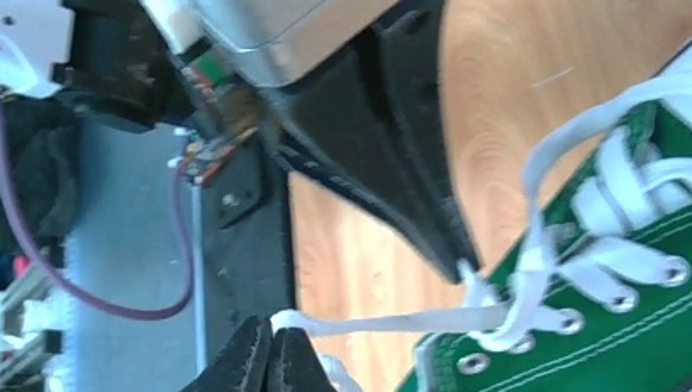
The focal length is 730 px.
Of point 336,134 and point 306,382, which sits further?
point 336,134

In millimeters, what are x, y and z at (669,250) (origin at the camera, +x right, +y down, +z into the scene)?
(97, 17, 224)

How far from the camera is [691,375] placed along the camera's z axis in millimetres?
228

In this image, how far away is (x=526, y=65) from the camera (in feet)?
1.123

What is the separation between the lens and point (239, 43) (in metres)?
0.121

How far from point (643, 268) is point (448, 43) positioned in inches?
7.73

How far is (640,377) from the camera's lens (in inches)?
9.28

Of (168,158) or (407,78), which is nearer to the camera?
(407,78)

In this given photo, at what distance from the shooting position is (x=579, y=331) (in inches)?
9.48

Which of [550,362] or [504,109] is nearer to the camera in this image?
[550,362]

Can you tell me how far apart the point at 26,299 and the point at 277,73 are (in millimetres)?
978

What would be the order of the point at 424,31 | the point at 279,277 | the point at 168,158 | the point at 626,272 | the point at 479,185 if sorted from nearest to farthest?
1. the point at 424,31
2. the point at 626,272
3. the point at 479,185
4. the point at 279,277
5. the point at 168,158

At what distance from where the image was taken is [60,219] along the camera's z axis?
879 mm

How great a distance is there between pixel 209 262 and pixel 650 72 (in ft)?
1.213

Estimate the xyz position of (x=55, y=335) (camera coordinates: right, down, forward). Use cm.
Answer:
(-35.9, 17.1, 86.8)

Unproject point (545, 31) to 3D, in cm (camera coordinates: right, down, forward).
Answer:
(8.9, -7.3, 33.7)

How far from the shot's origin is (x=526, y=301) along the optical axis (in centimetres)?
23.2

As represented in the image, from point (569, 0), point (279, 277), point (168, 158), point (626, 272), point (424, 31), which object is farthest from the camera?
point (168, 158)

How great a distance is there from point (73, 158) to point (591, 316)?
0.748 m

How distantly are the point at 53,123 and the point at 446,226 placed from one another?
29.17 inches

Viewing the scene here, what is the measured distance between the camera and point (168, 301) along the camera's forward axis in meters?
0.627

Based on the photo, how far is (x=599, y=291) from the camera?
0.765 ft

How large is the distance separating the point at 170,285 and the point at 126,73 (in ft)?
0.713
